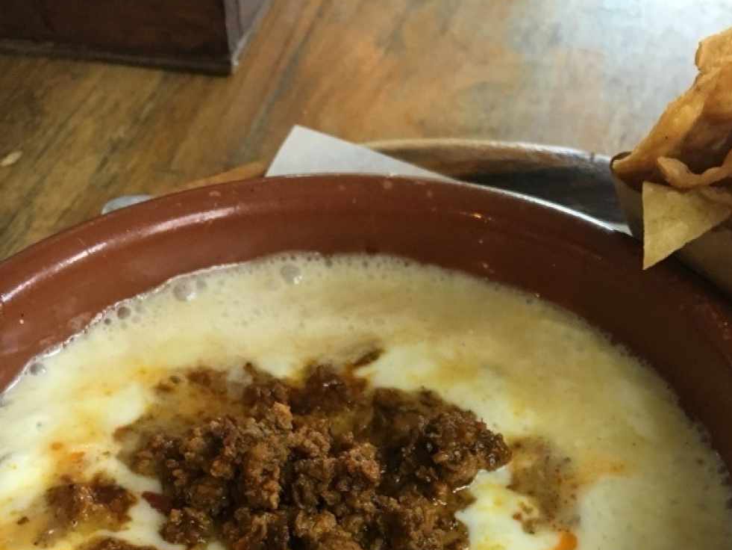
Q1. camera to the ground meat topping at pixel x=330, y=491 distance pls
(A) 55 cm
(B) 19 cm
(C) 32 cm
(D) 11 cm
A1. C

